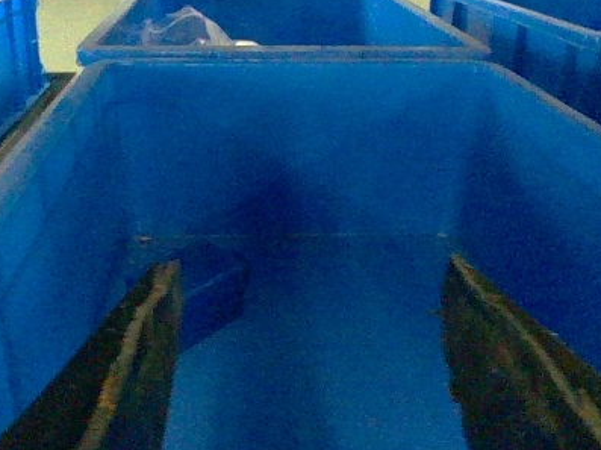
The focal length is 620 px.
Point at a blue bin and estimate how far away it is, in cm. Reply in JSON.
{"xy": [298, 18], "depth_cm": 93.7}
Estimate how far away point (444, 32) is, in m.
0.586
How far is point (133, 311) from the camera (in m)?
0.083
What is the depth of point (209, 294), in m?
0.395
